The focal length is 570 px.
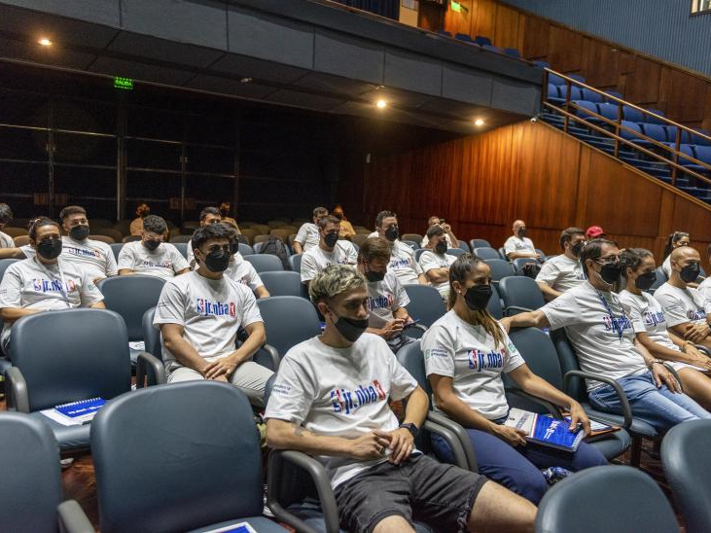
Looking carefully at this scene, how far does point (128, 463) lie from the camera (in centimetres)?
159

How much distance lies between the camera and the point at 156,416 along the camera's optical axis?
1.68m

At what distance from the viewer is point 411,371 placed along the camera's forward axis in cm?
238

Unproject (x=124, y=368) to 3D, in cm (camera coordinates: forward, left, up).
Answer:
(274, 110, -49)

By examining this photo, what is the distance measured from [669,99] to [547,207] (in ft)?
11.7

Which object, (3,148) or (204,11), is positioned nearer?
(204,11)

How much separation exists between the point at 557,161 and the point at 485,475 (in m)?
8.33

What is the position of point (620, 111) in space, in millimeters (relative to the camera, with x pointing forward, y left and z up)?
(8853, -4197, 2461)

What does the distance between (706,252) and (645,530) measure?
761cm

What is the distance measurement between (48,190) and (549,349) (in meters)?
9.54

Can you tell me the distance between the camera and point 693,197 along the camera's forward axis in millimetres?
7831

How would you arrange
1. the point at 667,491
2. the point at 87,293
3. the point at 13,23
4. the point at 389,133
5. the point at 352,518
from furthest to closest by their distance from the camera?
the point at 389,133, the point at 13,23, the point at 87,293, the point at 667,491, the point at 352,518

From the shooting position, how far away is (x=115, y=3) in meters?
5.85

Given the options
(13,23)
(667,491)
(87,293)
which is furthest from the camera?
(13,23)

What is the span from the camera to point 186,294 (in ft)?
9.41

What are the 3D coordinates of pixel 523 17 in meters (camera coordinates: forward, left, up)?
(12.89, -3.87, 5.71)

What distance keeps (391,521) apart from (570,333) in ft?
5.82

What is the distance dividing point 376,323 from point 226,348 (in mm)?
1053

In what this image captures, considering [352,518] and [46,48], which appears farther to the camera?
[46,48]

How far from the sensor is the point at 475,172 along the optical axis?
10841 mm

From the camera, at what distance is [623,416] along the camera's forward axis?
268cm

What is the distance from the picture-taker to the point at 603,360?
9.61 ft
